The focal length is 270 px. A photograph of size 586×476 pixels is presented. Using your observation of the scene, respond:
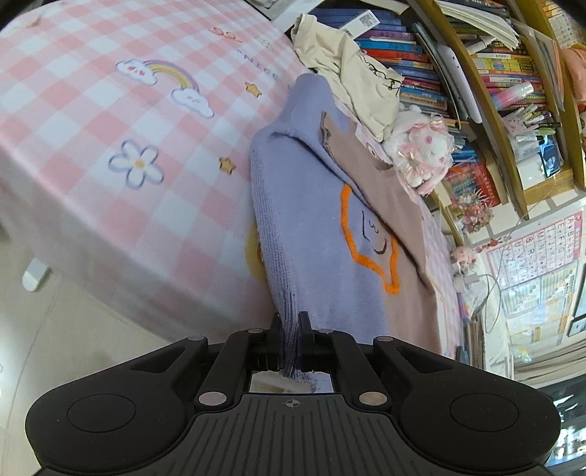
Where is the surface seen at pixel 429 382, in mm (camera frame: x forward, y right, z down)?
(62, 37, 35)

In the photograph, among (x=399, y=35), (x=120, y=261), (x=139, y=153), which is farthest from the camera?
(x=399, y=35)

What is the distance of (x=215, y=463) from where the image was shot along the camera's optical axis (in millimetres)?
39

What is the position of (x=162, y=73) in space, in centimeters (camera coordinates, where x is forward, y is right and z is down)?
(18.7, -11.9, -16.2)

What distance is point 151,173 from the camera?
0.514 feet

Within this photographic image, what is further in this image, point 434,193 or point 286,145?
point 434,193

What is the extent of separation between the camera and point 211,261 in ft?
0.563

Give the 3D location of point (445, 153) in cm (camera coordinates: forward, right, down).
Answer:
(56.0, 36.9, -24.1)

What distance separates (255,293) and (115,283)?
0.094 metres

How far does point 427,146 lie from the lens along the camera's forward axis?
0.556 meters

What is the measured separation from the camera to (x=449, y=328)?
0.536 meters

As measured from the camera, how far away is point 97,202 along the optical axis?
12.5cm

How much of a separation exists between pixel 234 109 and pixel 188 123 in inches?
2.65

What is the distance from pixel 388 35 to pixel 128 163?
0.671m

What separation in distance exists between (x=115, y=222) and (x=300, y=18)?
56.2cm

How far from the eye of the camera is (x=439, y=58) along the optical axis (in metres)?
0.465

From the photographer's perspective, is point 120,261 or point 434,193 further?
point 434,193

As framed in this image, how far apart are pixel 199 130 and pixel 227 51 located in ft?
0.577

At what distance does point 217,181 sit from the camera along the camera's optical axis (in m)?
0.197

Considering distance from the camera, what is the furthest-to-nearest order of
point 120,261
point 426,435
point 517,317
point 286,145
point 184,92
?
point 517,317
point 286,145
point 184,92
point 120,261
point 426,435

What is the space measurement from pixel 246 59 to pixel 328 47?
0.881 ft

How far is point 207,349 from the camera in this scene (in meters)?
0.091

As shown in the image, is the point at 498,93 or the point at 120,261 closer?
the point at 120,261
